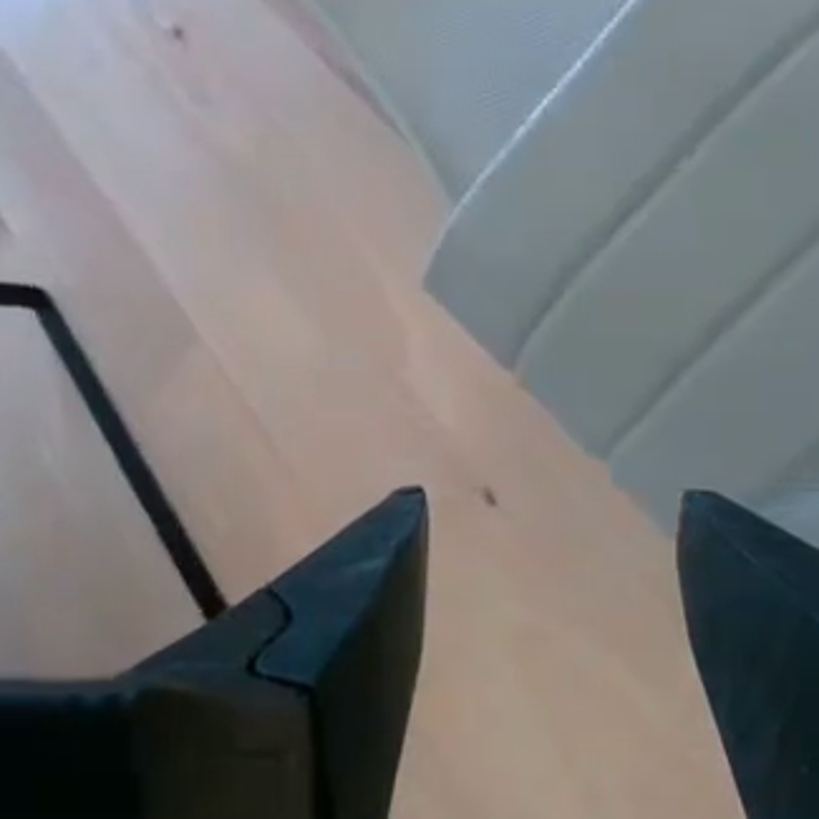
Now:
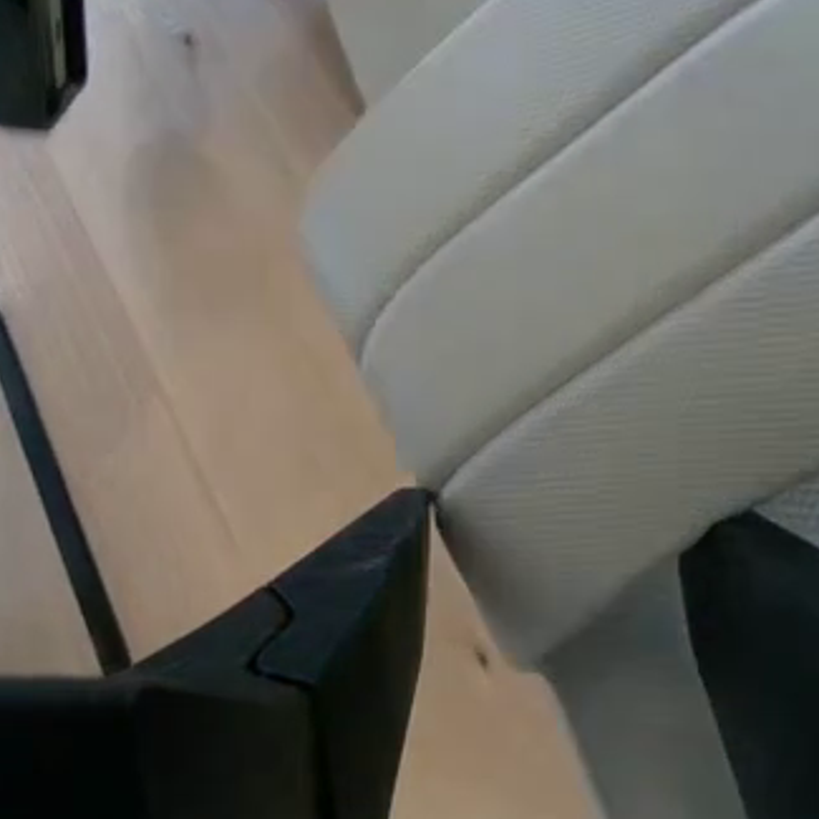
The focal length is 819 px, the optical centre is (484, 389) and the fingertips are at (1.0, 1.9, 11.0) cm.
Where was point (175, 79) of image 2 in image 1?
[174, 70]
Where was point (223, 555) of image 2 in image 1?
[284, 487]
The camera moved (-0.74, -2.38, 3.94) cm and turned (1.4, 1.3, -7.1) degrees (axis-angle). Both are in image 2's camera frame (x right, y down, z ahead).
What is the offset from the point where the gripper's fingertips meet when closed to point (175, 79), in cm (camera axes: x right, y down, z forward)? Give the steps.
Match in image 1: (174, 70)
Lens distortion: small
Corrected for the turn = (174, 70) rotated by (-1.4, -1.3, 7.1) degrees = (196, 53)
Disparity in y = 53 - 79 = -26 px
Pixels from centre = 53 - 389 = -336 px
Depth = (focal length * move down - pixels from centre * move ahead) / disparity = (819 * (-2.38) - (-336) * 3.94) / (-26) = (-1949.22 - (-1323.84)) / (-26) = -625.38 / (-26) = 24.1 cm
Right of the camera ≈ -9.2 cm
Down from the camera ≈ -9.3 cm
From the fingertips = (right, down, depth) - fingertips = (-9.2, -9.3, 24.1) - (1.0, 1.9, 11.0) = (-10.2, -11.2, 13.1) cm
Between the fingers? no
